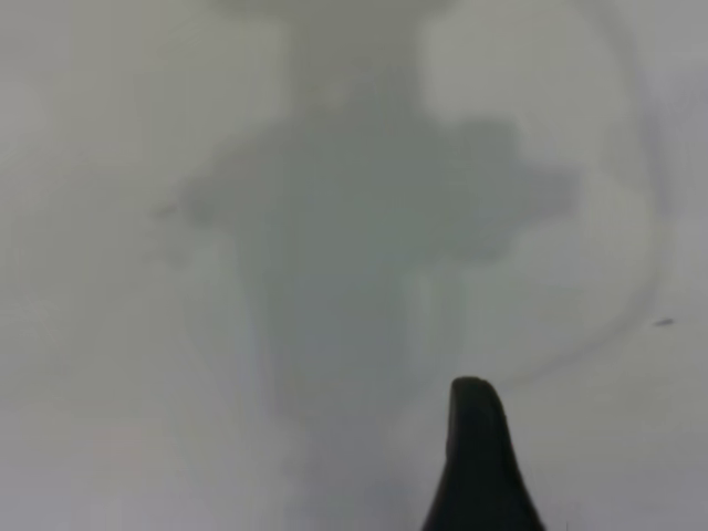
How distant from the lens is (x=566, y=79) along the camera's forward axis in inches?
10.31

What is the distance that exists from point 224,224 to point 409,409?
0.12m

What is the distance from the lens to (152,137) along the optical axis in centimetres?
26.7

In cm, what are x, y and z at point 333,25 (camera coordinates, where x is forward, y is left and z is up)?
(25.4, 1.0, 9.2)

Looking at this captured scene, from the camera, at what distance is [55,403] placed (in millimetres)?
309

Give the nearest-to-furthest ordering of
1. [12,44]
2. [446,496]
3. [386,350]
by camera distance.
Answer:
[446,496] < [12,44] < [386,350]

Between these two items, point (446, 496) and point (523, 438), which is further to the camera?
point (523, 438)

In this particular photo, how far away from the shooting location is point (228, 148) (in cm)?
27.0

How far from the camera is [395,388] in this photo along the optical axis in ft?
1.01

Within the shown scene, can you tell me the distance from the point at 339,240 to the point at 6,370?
6.28 inches

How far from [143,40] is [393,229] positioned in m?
0.12

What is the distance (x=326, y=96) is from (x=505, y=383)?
14.9 centimetres

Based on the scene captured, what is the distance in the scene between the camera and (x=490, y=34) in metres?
0.26

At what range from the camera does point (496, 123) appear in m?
0.27

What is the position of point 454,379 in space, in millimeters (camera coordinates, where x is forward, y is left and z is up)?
(307, -42, -48)

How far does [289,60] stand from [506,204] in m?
0.10

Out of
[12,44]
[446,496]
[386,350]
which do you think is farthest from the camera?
[386,350]

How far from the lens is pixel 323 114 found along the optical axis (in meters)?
0.27

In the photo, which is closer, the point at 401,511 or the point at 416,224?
the point at 416,224

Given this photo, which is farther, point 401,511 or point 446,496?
point 401,511

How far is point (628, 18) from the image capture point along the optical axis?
25.5cm

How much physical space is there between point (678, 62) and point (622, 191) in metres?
0.05

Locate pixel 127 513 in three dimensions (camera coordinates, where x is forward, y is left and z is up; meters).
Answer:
(0.331, 0.113, -0.117)
